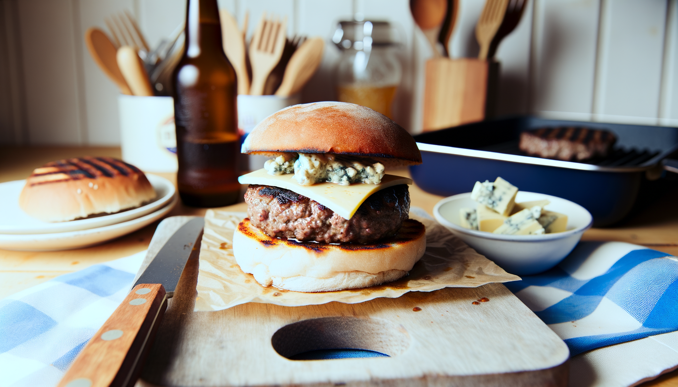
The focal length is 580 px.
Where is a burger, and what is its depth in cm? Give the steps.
Pixel: (328, 200)
Endpoints: (313, 290), (346, 103)
Span in pixels = √((346 − 313)² + (290 − 103)²) = 190 px
True span ≈ 11.3 cm
Distance = focal length × true span / span in pixels = 580 × 11.3 / 190 = 34.5 cm
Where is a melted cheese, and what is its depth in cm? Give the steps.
Pixel: (326, 190)
Endpoints: (238, 179), (410, 184)
Span in pixels = √((410 − 238)² + (184 − 179)²) = 172 px
True span ≈ 10.2 cm
Distance = focal length × true span / span in pixels = 580 × 10.2 / 172 = 34.4 cm
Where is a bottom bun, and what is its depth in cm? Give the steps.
Pixel: (327, 260)
Endpoints: (236, 260), (423, 254)
Span in pixels = √((423 − 236)² + (260 − 254)²) = 187 px
True span ≈ 10.9 cm
Distance = focal length × true span / span in pixels = 580 × 10.9 / 187 = 33.8 cm
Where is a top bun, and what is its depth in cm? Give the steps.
Pixel: (334, 133)
Endpoints: (254, 128), (413, 140)
Span in pixels = √((413 − 254)² + (140 − 128)²) = 159 px
True span ≈ 9.4 cm
Distance = focal length × true span / span in pixels = 580 × 9.4 / 159 = 34.3 cm
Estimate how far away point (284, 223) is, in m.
0.35
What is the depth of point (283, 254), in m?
0.34
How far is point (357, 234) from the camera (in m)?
0.35
